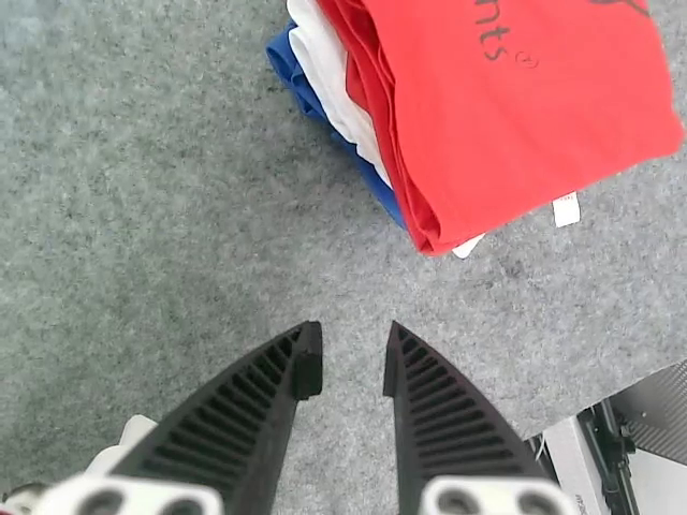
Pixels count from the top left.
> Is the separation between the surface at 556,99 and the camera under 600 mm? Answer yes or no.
Yes
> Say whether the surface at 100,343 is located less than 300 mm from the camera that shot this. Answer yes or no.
Yes
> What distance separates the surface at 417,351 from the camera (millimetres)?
~121 mm
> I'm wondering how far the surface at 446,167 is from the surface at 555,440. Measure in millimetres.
~1016 mm
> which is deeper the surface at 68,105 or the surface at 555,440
The surface at 555,440
